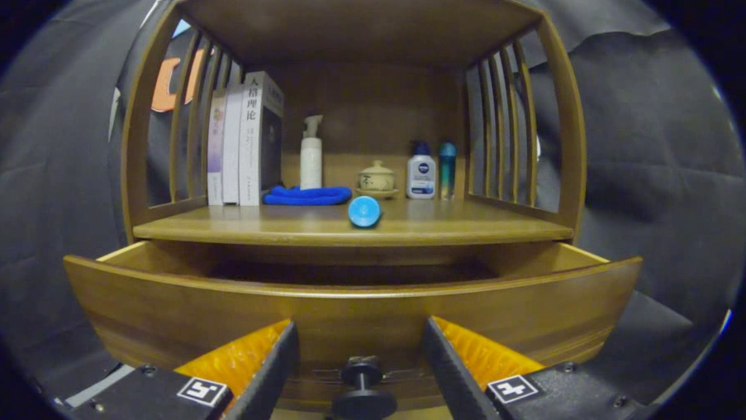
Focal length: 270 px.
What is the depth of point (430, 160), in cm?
53.0
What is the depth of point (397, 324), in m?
0.139
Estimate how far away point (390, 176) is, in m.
0.501
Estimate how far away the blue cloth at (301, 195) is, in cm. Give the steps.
Real size ≈ 14.5 cm
Endpoints: (265, 195), (351, 195)
Size in pixels = 351 − 265 = 86 px
Depth = focal length × real size / size in pixels = 270 × 14.5 / 86 = 45.5 cm
